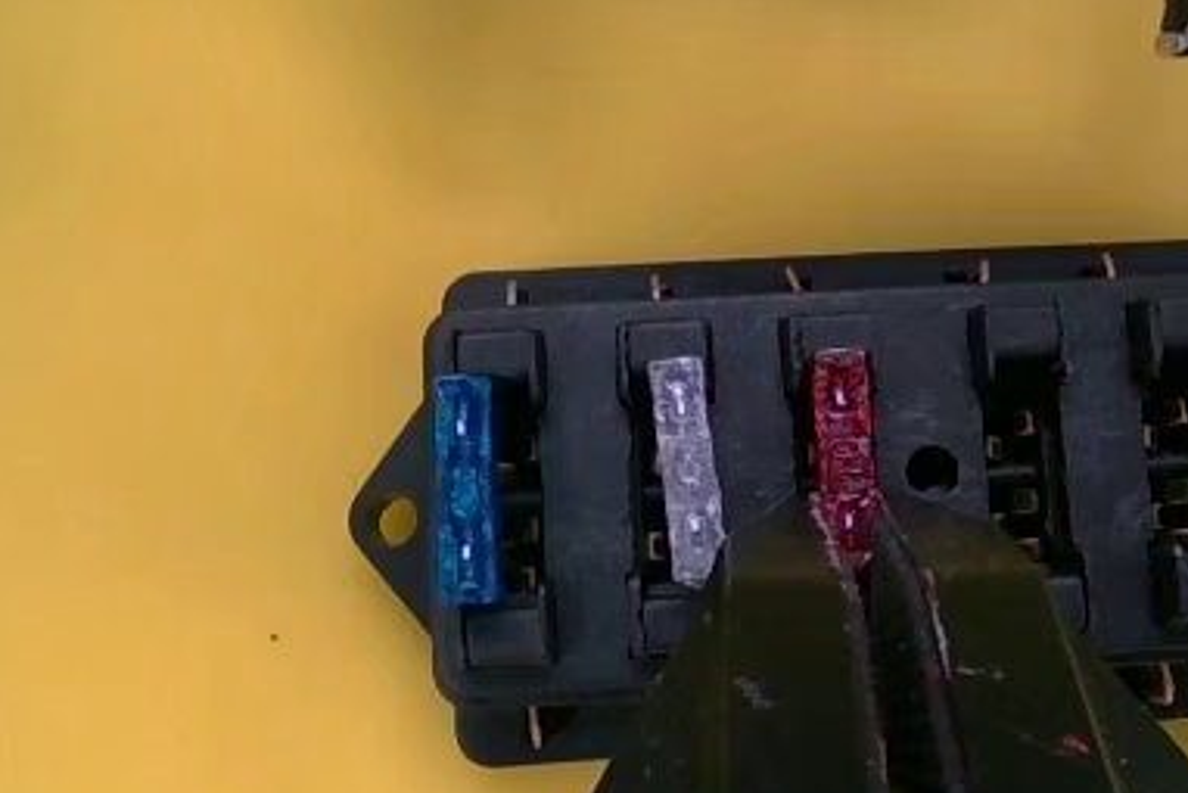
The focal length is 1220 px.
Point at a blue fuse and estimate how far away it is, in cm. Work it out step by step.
Pixel: (468, 433)
Edge pixels: (460, 374), (471, 604)
Size in pixels = sqrt((471 - 460)**2 + (604 - 374)**2) = 230 px
True size ~ 2.0 cm
Distance from the camera = focal length * true size / size in pixels = 1220 * 2.0 / 230 = 10.6 cm
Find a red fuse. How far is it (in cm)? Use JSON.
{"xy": [841, 371], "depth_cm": 10.9}
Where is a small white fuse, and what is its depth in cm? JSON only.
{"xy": [682, 418], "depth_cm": 10.8}
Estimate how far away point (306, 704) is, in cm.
12.8
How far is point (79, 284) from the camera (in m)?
0.135
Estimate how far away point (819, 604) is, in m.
0.075
